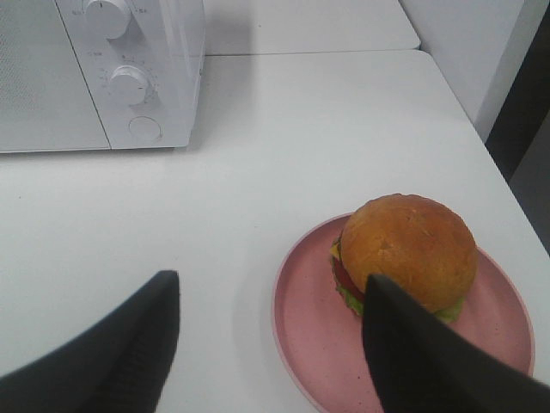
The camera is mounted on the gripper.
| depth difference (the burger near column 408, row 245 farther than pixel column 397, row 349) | 209 millimeters. |
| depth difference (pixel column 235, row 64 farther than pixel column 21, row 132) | 183 millimeters. |
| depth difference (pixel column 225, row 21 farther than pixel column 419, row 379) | 688 millimeters. |
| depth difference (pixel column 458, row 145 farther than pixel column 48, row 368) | 467 millimeters. |
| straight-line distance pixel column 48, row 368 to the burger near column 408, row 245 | 274 millimeters. |
